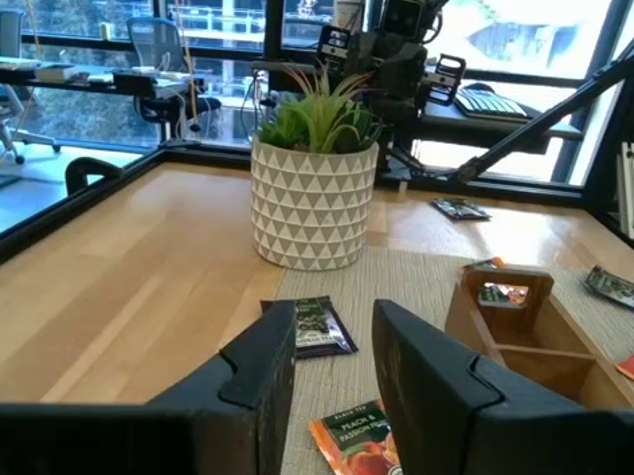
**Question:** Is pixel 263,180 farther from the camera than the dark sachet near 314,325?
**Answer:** Yes

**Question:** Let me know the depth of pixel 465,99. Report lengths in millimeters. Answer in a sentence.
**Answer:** Seen from the camera, pixel 465,99 lies at a depth of 1188 mm.

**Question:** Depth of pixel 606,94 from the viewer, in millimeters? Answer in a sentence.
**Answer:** Seen from the camera, pixel 606,94 lies at a depth of 704 mm.

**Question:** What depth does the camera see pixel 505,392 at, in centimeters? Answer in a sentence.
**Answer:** In camera coordinates, pixel 505,392 has a depth of 6.2 cm.

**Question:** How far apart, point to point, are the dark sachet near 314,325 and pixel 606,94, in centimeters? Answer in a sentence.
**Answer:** Pixel 606,94 lies at a distance from the dark sachet near 314,325 of about 64.4 cm.

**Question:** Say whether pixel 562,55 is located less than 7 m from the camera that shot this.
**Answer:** Yes

